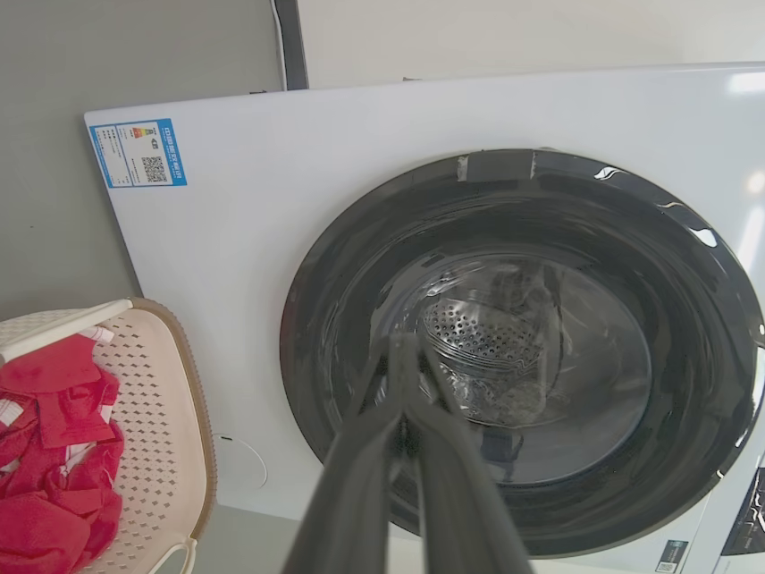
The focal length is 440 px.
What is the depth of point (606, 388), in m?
0.49
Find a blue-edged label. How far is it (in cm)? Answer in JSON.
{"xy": [137, 146], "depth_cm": 49.5}
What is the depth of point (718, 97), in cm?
35.5
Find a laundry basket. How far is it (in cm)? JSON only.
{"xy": [153, 412], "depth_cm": 52.0}
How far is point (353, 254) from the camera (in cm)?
45.4
